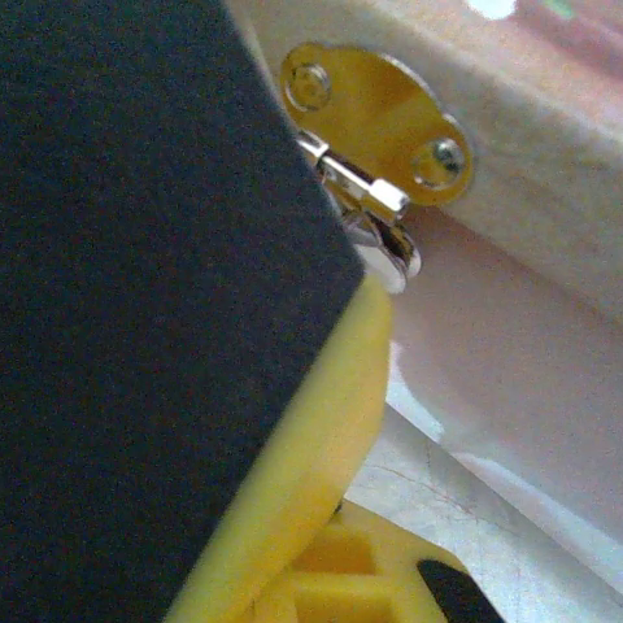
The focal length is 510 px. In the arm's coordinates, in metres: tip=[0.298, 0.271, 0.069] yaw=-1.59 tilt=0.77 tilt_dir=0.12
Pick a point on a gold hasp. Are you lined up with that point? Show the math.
Gold hasp: pixel (379, 123)
Spot straight below the gripper: (251, 505)
Gap right in the picture ≈ 0.020 m
Gap up in the picture ≈ 0.040 m
Picture right, in the arm's axes = (cos(yaw), sin(yaw)) = (cos(-1.59), sin(-1.59)) = (-0.019, -1.000)
Picture up, in the arm's axes = (-sin(yaw), cos(yaw)) = (1.000, -0.019)
Move = gap right × picture right + gap up × picture up = 0.020 × (-0.019, -1.000) + 0.040 × (1.000, -0.019) = (0.040, -0.021) m
Goal = tip + move = (0.298, 0.271) + (0.040, -0.021) = (0.338, 0.250) m
Length of the move = √(0.040² + (-0.021)²) = 0.045 m
Lined up (within 0.02 m)? 0.045 ≥ 0.02, so no
